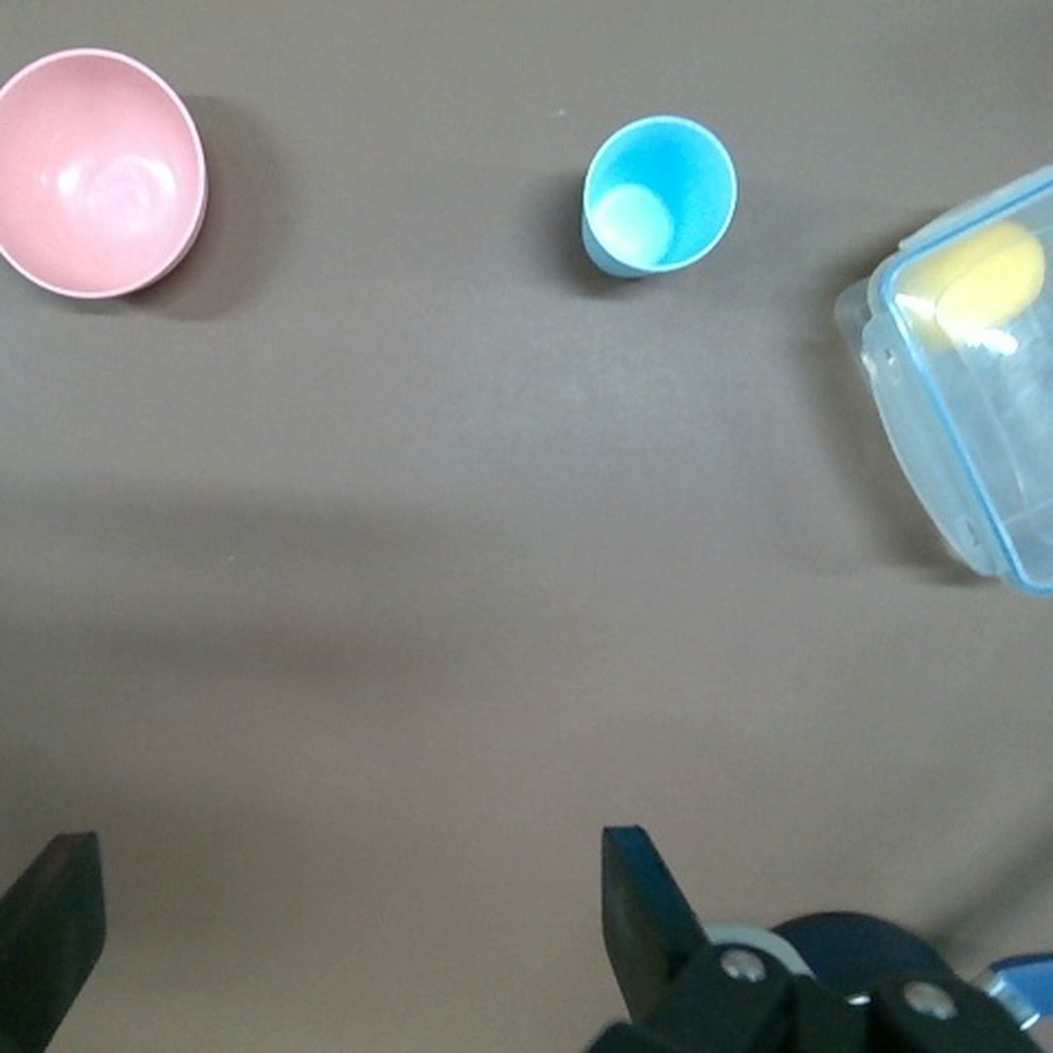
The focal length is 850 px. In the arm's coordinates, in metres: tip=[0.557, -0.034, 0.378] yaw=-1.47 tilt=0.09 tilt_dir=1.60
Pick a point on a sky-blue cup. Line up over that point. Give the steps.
Sky-blue cup: at (661, 180)
Going straight down, the gripper lands at: (439, 558)
Gap right in the picture ≈ 0.130 m
Gap up in the picture ≈ 0.222 m
Picture right, in the arm's axes = (cos(yaw), sin(yaw)) = (cos(-1.47), sin(-1.47)) = (0.101, -0.995)
Picture up, in the arm's axes = (-sin(yaw), cos(yaw)) = (0.995, 0.101)
Move = gap right · picture right + gap up · picture up = 0.130 · (0.101, -0.995) + 0.222 · (0.995, 0.101) = (0.234, -0.107) m
Target = tip + move = (0.557, -0.034) + (0.234, -0.107) = (0.791, -0.141) m
Length of the move = √(0.234² + (-0.107)²) = 0.257 m
Lined up before moving (within 0.02 m)? 0.257 ≥ 0.02, so no
